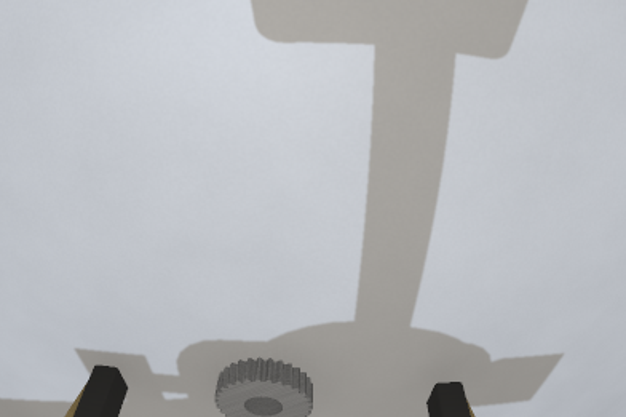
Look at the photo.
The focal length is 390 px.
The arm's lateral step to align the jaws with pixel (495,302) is 63 millimeters to the right.
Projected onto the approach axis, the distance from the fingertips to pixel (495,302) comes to 6 millimeters.
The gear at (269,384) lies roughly 9 millimeters from the fingertips.
